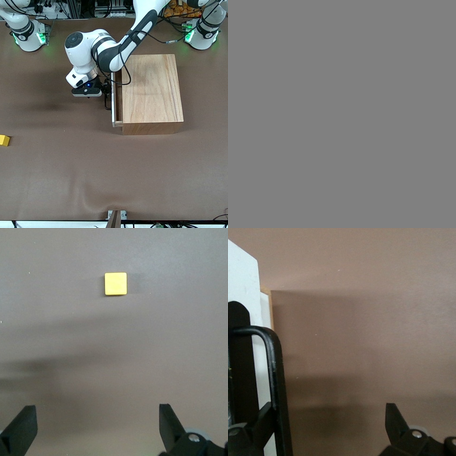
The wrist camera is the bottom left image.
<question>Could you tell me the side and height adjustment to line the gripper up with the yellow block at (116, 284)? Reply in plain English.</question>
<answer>Needs 24 millimetres to the right and 133 millimetres up to point at the yellow block at (116, 284).</answer>
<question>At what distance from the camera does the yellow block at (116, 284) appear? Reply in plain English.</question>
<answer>I'd say 484 millimetres.</answer>
